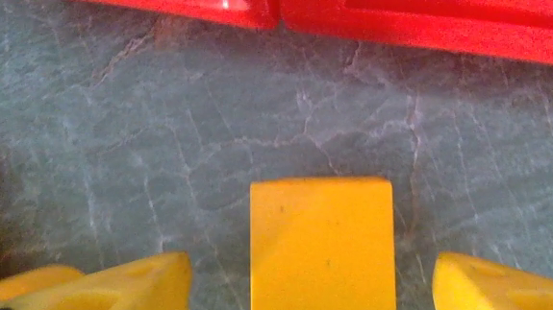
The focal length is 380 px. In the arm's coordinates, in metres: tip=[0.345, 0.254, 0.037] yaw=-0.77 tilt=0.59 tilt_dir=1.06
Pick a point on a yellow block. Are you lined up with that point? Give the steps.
Yellow block: at (322, 262)
Going straight down, the gripper lands at: (313, 270)
Error right in the picture: about 0.004 m
Error up in the picture: about 0.004 m
Picture right, in the arm's axes = (cos(yaw), sin(yaw)) = (cos(-0.77), sin(-0.77)) = (0.718, -0.696)
Picture up, in the arm's axes = (-sin(yaw), cos(yaw)) = (0.696, 0.718)
Move = error right * picture right + error up * picture up = 0.004 * (0.718, -0.696) + 0.004 * (0.696, 0.718) = (0.006, 0.000) m
Goal = tip + move = (0.345, 0.254) + (0.006, 0.000) = (0.351, 0.254) m
Length of the move = sqrt(0.006^2 + 0.000^2) = 0.006 m
Lined up (within 0.02 m)? 0.006 < 0.02, so yes
